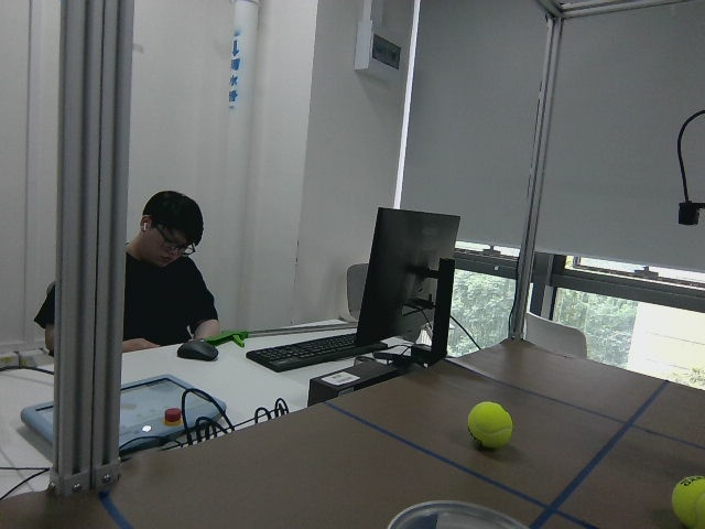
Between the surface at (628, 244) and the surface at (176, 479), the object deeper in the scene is the surface at (628, 244).
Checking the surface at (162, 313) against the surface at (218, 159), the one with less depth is the surface at (162, 313).
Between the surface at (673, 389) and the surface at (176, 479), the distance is 3.6 ft.
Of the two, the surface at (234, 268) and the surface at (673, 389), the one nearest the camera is the surface at (673, 389).
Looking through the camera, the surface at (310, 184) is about 8.5 ft away.
